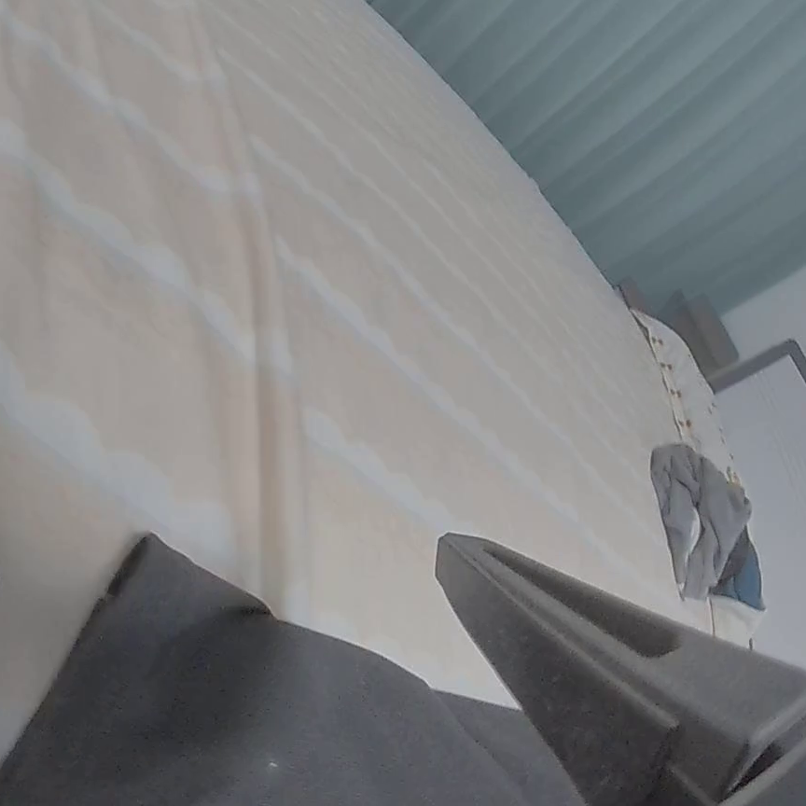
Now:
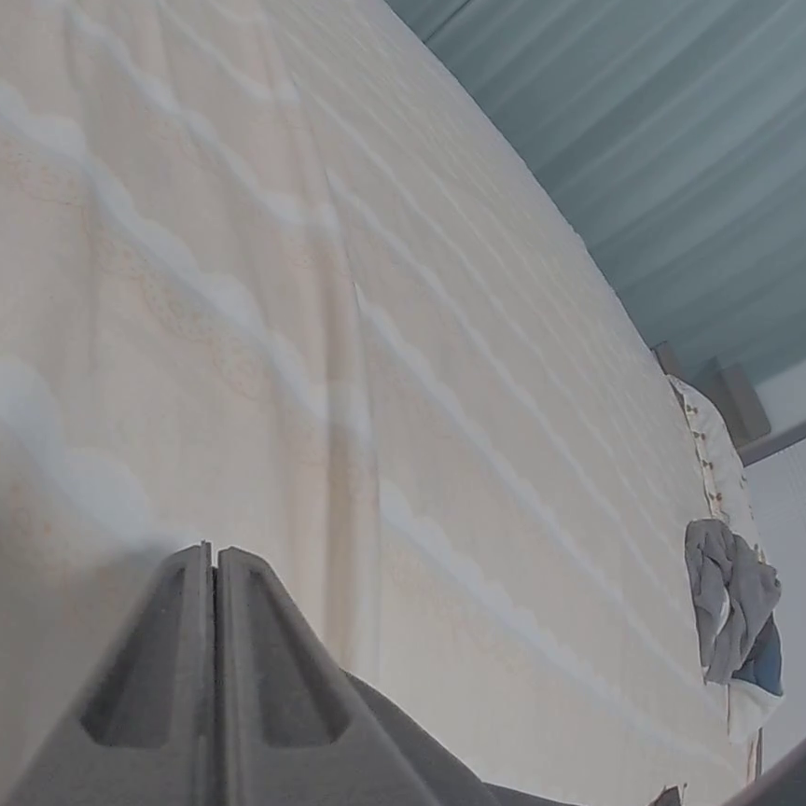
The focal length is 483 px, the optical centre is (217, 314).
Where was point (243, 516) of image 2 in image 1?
[179, 442]
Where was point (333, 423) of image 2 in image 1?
[260, 363]
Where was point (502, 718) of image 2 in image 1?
[449, 624]
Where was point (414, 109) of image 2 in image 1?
[353, 71]
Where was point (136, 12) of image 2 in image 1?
[67, 11]
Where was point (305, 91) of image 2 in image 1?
[235, 67]
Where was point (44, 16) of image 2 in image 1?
out of view
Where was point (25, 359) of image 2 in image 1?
out of view
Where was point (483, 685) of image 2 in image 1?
[427, 593]
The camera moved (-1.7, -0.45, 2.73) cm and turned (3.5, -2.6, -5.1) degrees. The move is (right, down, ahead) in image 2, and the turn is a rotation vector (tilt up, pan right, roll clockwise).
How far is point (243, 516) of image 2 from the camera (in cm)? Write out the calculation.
In image 1: (179, 442)
Lens distortion: too large to triangulate
Depth by eye ≈ 13.0 cm
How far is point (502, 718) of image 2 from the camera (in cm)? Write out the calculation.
In image 1: (449, 624)
Lens distortion: too large to triangulate
Depth by eye ≈ 14.6 cm
